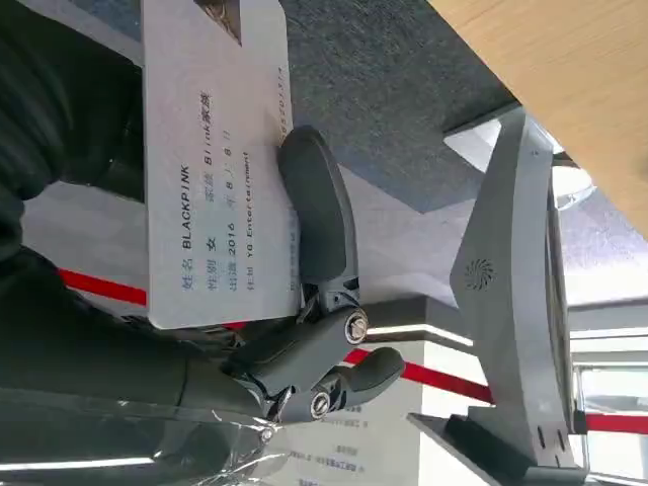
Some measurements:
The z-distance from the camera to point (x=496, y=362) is 110.8 centimetres.
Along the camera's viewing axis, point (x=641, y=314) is 291.1 centimetres out.
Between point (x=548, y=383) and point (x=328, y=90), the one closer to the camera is point (x=548, y=383).
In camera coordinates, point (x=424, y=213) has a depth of 205.6 centimetres.
